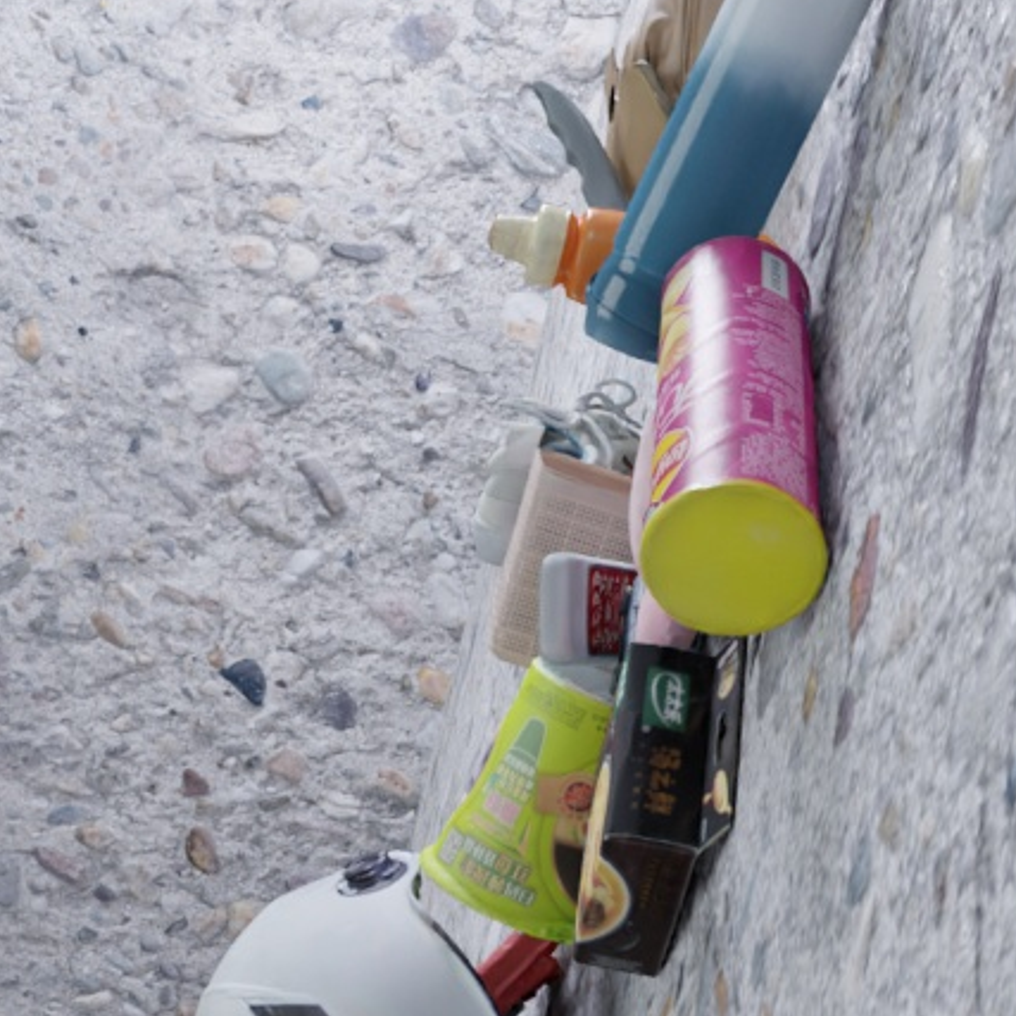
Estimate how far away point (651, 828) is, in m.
0.955
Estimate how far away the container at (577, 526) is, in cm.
122.5
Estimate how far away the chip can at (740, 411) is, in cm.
91.6
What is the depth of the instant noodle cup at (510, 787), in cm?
111.2
